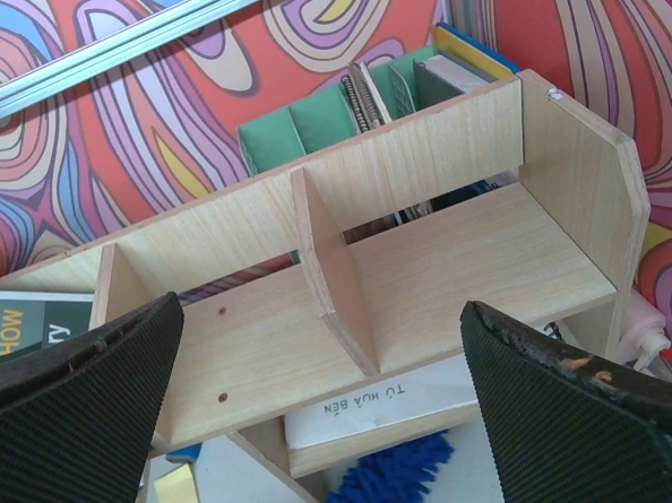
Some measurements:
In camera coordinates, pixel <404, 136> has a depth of 363 millimeters.
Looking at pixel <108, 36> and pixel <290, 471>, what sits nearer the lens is pixel <290, 471>.
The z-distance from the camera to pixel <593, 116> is 297 millimeters.
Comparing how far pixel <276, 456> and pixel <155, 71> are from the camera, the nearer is pixel <276, 456>.
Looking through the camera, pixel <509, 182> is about 459 millimeters away.
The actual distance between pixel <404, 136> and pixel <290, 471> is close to 334 millimeters.
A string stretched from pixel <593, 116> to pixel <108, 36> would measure 508 millimeters.
